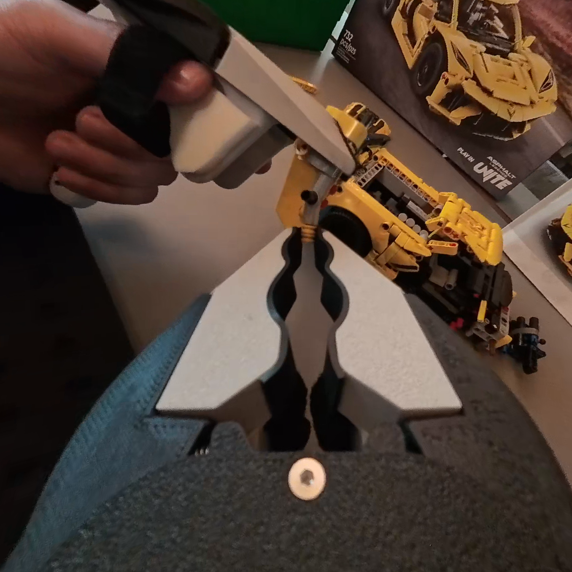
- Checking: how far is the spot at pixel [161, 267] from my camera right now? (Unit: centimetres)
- From the viewpoint of this photo, the spot at pixel [161, 267] is 21.5 centimetres away.
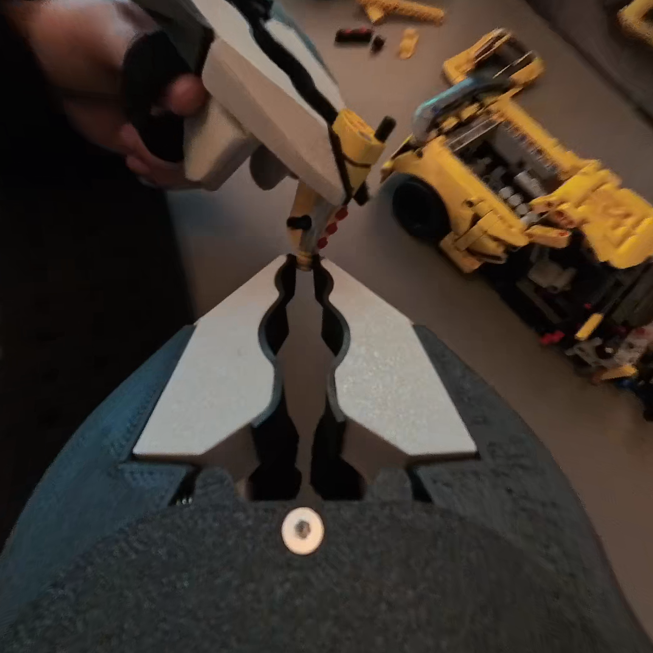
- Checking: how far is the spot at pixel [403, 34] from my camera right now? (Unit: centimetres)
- From the viewpoint of this photo, the spot at pixel [403, 34] is 33.5 centimetres away.
